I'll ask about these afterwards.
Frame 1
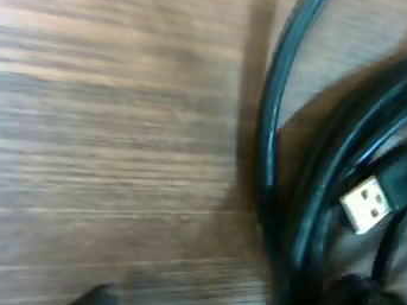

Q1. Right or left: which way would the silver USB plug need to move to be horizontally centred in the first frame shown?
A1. Left

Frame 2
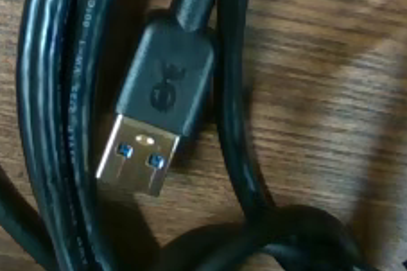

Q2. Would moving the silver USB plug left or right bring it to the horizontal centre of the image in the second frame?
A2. Right

